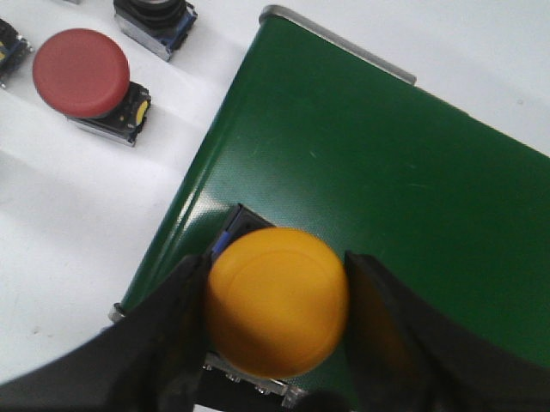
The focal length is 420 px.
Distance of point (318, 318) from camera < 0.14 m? Yes
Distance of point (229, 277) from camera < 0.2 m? Yes
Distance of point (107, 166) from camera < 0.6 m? Yes
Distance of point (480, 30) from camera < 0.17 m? No
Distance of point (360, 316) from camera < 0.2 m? Yes
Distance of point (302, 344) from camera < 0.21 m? Yes
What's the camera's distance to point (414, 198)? The camera is 0.202 m from point (414, 198).
